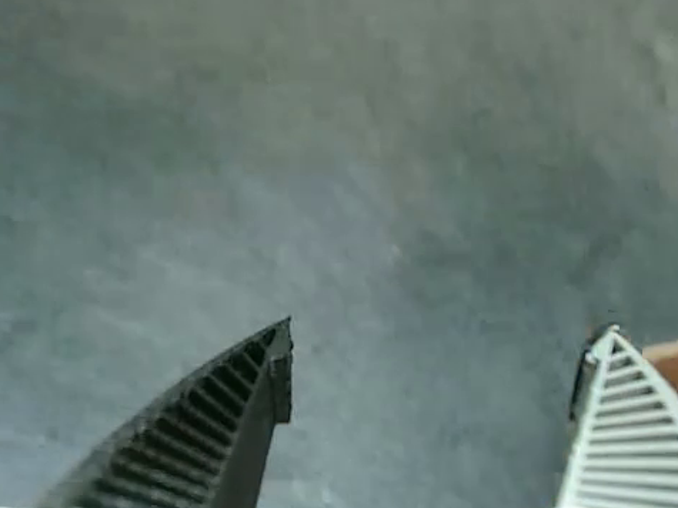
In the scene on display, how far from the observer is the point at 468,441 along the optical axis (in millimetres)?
263

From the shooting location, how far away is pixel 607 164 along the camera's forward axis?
28.4 centimetres

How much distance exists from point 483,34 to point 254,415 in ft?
0.80

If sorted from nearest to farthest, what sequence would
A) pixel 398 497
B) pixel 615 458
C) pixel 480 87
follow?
pixel 615 458 < pixel 398 497 < pixel 480 87

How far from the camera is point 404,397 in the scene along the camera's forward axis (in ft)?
0.87

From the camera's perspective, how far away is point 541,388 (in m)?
0.27

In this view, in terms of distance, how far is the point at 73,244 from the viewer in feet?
0.93

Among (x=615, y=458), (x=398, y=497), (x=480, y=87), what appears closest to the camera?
(x=615, y=458)

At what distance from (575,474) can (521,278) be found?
193mm

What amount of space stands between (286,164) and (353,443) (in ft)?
0.40

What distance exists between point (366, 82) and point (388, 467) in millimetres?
169

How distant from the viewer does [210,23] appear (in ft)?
1.00

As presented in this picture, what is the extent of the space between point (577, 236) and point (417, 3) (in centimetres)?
13.1

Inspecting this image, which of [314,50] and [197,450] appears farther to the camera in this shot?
[314,50]

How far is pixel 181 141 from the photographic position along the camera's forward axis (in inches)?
11.50

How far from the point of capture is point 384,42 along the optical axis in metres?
0.30

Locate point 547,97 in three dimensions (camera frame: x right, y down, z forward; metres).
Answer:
(0.093, -0.070, 0.292)

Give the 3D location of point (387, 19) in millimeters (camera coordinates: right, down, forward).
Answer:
(23, -111, 304)

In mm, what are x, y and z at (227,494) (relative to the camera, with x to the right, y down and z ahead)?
(-17, 36, 96)

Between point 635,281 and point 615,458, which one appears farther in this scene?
point 635,281

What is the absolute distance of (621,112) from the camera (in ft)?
0.95

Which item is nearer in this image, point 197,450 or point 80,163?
point 197,450

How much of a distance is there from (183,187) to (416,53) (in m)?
0.12
